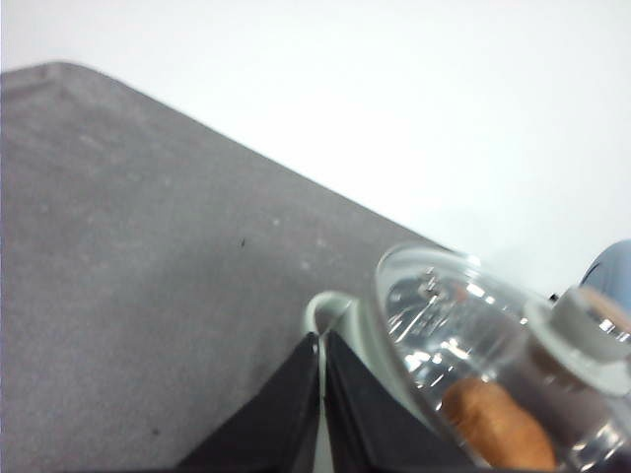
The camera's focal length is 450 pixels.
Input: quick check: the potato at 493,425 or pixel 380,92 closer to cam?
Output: The potato at 493,425, by the look of it.
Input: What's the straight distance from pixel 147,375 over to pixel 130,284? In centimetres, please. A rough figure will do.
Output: ~9 cm
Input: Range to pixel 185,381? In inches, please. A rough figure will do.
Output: The camera is 13 in from pixel 185,381.
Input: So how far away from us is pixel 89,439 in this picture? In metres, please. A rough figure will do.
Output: Approximately 0.26 m.
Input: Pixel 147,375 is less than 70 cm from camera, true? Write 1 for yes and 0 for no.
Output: 1
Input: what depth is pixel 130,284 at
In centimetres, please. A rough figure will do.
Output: I'd estimate 38 cm.
